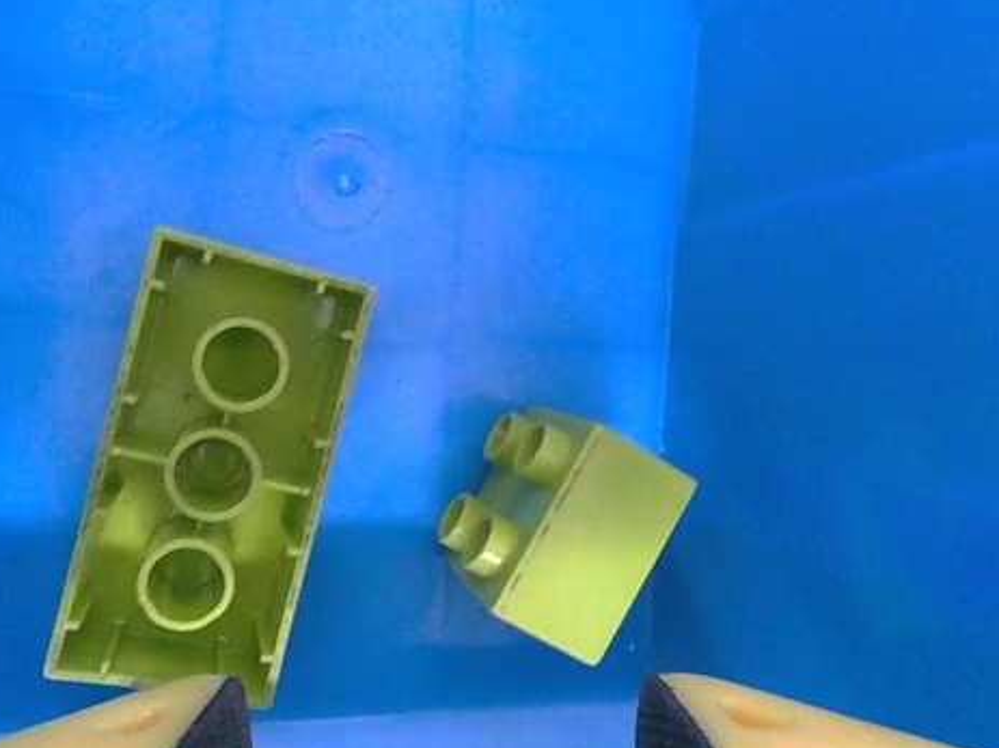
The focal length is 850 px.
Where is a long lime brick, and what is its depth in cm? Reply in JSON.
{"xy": [208, 460], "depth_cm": 12.1}
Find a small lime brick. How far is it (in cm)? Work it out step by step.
Position in the image: (575, 533)
Endpoints: (503, 621), (610, 429)
Size in pixels = √((610 - 503)² + (621 - 429)²) = 220 px
Physical size ≈ 3.2 cm
Distance = focal length × physical size / size in pixels = 850 × 3.2 / 220 = 12.4 cm
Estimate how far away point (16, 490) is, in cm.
13.2
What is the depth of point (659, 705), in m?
0.085
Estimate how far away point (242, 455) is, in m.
0.121
